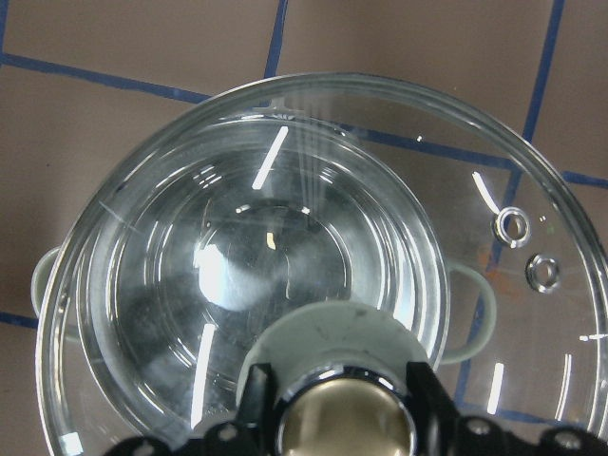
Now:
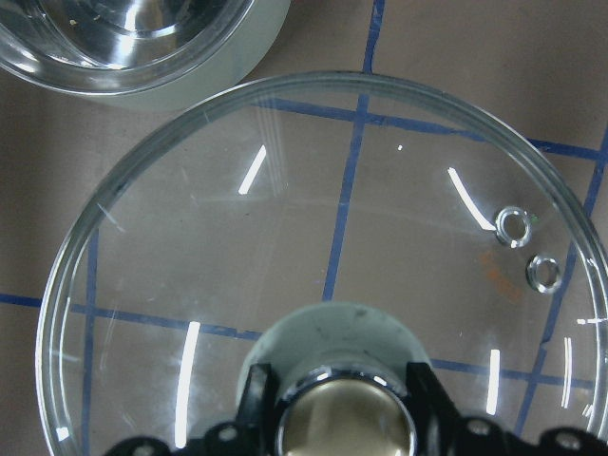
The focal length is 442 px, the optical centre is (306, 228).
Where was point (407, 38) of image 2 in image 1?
[506, 340]
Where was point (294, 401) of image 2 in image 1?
moved
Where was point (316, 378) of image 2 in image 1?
moved
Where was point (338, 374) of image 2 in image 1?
moved
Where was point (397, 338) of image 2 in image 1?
moved
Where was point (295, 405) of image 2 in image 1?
moved
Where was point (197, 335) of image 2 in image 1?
out of view
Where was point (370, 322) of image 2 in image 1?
moved
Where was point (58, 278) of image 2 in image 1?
moved
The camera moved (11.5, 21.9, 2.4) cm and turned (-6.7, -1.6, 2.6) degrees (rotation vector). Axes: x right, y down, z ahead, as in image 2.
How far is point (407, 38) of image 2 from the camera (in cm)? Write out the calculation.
Match in image 1: (506, 340)
Lens distortion: small
Without the rotation = (506, 340) rotated by (6.7, 1.6, -2.6) degrees = (520, 278)
Disparity in y = 278 − 38 = 240 px
Pixels from centre = 278 − 228 = 50 px
Depth = (focal length × move down − pixels from centre × move ahead) ÷ disparity = (442 × 21.9 − 50 × 2.4) ÷ 240 = (9679.8 − 120) ÷ 240 = 9559.8 ÷ 240 = 39.8 cm
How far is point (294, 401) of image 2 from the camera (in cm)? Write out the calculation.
Match in image 1: it moved, so can't triangulate
Depth by eye ≈ 12.6 cm
